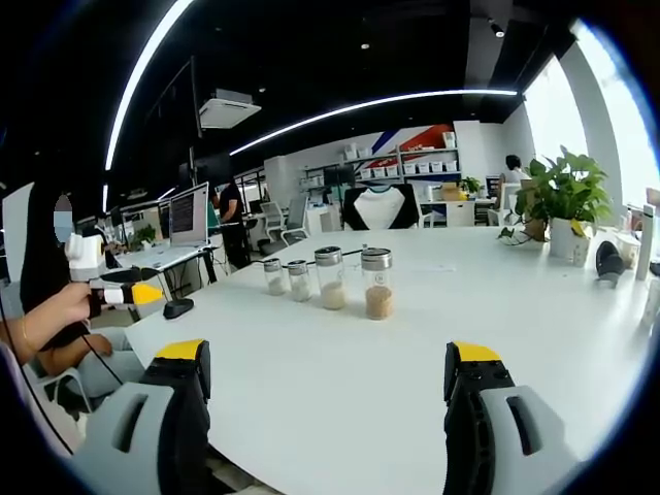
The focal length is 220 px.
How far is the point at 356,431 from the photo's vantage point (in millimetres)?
164

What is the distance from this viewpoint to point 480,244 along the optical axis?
668 mm

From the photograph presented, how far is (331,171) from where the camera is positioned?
12.464 feet

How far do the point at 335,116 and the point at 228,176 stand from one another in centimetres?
357.9

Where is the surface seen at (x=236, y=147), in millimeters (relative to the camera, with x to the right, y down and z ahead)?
(-2068, -2257, 4311)

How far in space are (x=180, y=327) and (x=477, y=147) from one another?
5.29 meters

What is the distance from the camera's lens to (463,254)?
611 mm

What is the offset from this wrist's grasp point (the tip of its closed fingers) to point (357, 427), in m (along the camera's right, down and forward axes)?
(0.021, 0.136, 0.041)

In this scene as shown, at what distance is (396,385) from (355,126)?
5644 millimetres

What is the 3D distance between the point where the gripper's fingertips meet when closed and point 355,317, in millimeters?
282

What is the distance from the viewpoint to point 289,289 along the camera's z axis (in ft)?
1.85

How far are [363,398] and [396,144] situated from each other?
530.4cm

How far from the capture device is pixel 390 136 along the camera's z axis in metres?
4.61

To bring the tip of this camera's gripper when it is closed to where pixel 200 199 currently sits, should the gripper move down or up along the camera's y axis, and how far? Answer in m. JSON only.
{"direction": "up", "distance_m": 0.237}

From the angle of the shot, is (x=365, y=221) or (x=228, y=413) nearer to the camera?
(x=228, y=413)

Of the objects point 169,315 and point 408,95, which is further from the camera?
point 408,95

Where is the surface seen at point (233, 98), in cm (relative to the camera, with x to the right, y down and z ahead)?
(-128.6, -203.9, 227.9)

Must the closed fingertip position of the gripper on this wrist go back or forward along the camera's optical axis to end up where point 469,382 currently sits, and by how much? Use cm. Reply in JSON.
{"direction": "back", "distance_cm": 6.8}

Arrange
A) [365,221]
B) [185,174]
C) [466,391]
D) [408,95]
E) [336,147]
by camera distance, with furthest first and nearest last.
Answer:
1. [336,147]
2. [408,95]
3. [185,174]
4. [365,221]
5. [466,391]

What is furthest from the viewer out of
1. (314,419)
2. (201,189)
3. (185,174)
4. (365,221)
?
(185,174)

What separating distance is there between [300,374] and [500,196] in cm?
239.3

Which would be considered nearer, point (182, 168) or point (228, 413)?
point (228, 413)

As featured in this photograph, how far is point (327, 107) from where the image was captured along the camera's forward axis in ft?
11.97

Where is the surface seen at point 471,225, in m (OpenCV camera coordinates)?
(1.814, -0.266, 2.285)

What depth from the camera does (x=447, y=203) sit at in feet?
7.86

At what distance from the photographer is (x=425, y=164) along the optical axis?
4199 mm

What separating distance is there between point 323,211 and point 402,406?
12.652 ft
